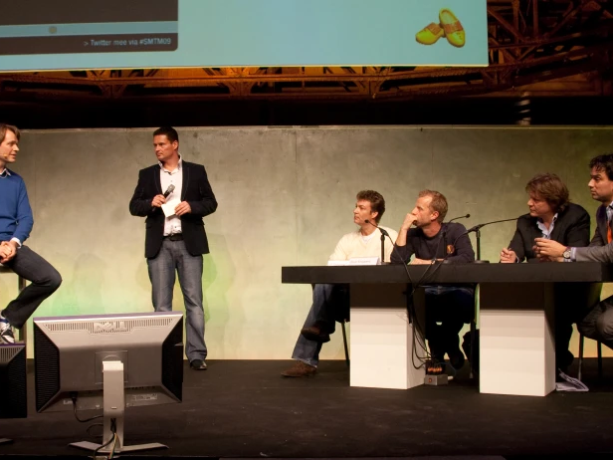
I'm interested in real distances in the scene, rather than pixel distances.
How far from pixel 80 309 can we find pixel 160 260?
1.11m

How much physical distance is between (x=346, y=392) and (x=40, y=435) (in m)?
1.65

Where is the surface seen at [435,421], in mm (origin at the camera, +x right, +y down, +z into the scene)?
(525, 783, 3351)

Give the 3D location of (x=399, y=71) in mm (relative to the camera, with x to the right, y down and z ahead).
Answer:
(807, -1380, 7117)

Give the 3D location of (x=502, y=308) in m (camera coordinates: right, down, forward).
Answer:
(0.99, 0.39, 4.16)

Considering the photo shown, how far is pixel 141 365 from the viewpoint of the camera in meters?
2.70

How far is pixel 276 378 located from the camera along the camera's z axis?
4767 millimetres

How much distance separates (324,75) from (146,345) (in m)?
4.62

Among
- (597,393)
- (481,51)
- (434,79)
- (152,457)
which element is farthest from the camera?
(434,79)

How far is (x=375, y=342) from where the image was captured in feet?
14.3

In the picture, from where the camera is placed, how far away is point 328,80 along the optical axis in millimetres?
7038

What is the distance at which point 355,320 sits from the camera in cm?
439

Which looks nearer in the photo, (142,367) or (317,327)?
(142,367)

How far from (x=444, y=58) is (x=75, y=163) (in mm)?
2776

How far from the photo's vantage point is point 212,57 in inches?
210

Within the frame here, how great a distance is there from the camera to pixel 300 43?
17.6 ft

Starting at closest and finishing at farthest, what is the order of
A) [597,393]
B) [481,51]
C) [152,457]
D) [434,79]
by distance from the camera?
[152,457] < [597,393] < [481,51] < [434,79]

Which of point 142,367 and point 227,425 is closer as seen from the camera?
point 142,367

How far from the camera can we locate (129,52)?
5.36 meters

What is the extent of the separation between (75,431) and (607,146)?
4.49 m

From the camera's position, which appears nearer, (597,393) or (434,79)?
(597,393)

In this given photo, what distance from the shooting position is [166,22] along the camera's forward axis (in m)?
5.38

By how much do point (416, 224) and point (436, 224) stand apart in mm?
117
